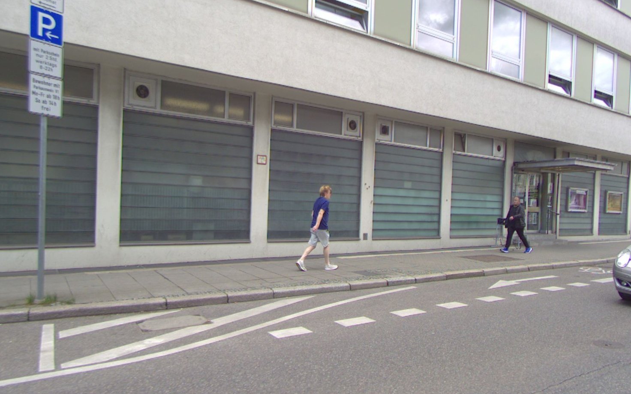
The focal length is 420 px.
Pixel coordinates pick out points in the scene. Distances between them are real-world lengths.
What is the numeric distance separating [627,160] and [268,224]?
65.9 feet

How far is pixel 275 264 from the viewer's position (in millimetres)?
8852

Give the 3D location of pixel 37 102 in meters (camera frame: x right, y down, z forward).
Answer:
(-3.68, -1.20, 5.36)

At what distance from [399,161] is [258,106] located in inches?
192

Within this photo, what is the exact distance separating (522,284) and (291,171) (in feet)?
18.2

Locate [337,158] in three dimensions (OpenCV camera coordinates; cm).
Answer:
(59, -101, 1160)

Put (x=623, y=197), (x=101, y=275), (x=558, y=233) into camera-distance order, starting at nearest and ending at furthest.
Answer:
(x=101, y=275)
(x=558, y=233)
(x=623, y=197)

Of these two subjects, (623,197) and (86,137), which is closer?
(86,137)

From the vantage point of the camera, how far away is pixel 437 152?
1378 centimetres

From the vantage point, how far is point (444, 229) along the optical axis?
13934mm

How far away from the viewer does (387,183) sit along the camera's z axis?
12.6 meters

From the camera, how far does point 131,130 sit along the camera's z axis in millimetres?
8332

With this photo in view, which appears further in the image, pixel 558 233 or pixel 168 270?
pixel 558 233

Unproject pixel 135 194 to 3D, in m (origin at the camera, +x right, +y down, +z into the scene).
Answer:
(-3.74, -0.06, 8.52)

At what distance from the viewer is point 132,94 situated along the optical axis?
834 cm

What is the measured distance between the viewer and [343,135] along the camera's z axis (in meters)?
11.5

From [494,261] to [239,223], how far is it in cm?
623

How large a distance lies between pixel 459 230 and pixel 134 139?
10718 mm

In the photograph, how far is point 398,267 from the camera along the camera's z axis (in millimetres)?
9026

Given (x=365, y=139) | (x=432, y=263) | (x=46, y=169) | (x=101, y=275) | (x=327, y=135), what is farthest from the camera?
(x=365, y=139)

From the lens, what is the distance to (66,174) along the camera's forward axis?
769 centimetres

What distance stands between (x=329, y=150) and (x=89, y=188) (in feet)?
19.5
